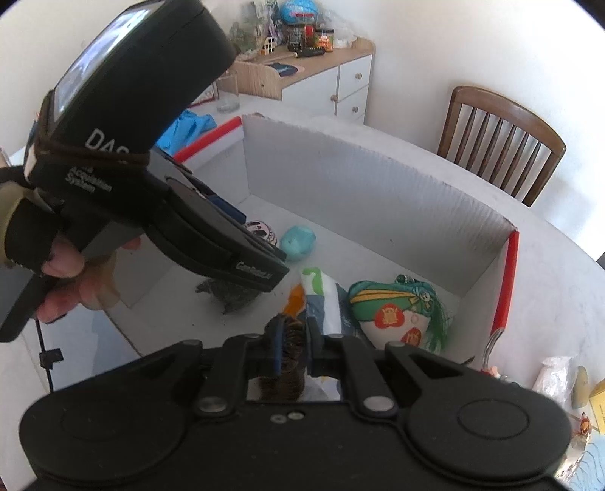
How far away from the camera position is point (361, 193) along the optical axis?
246 millimetres

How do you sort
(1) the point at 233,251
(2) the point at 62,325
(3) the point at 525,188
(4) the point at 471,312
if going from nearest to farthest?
(1) the point at 233,251 → (4) the point at 471,312 → (2) the point at 62,325 → (3) the point at 525,188

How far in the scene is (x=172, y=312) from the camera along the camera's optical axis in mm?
246

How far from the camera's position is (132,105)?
0.065m

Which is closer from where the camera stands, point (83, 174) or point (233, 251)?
point (83, 174)

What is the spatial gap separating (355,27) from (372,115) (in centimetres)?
39.2

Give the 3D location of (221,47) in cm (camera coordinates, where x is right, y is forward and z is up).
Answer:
(-2.4, 7.0, 6.8)

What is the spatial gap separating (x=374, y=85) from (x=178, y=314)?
109.9cm

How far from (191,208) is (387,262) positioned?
22.4cm

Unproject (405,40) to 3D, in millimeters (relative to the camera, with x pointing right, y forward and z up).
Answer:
(395, 730, 776)

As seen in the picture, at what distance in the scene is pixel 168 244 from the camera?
0.329ft

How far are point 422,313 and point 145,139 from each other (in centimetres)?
21.1

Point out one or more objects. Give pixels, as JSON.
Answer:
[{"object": "brown braided cord", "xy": [288, 351]}]

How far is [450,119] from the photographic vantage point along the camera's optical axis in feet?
2.491

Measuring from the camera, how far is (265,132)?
0.853ft

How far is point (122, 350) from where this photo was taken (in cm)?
22.1

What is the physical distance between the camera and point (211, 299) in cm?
25.5

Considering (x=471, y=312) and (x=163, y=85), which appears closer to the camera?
(x=163, y=85)
